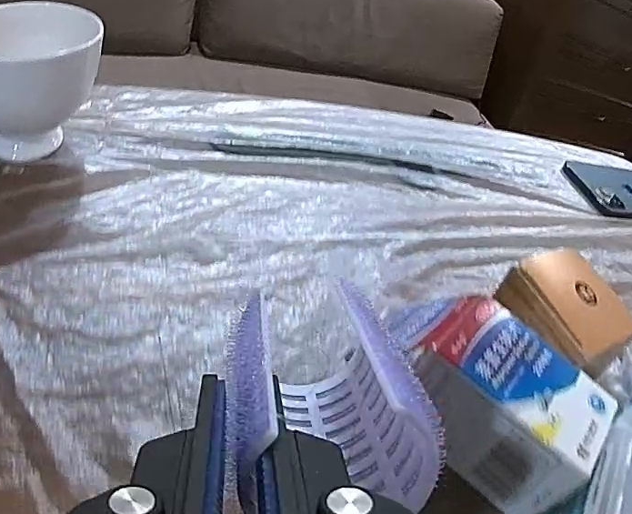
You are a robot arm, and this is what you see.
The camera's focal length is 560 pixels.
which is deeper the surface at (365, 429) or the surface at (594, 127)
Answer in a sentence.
Looking at the surface at (365, 429) and the surface at (594, 127), the one further back is the surface at (594, 127).
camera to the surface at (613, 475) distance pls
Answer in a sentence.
The distance between the lens and the surface at (613, 475) is 15.1 cm.
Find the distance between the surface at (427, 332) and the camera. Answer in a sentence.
From the viewpoint of this photo, the surface at (427, 332) is 19.0 cm away.
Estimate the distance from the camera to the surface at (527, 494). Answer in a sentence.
In camera coordinates, the surface at (527, 494) has a depth of 17.1 cm.
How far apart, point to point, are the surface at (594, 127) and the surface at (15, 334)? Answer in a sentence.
A straight line from the surface at (594, 127) to the surface at (15, 334) would be 199.2 cm long.
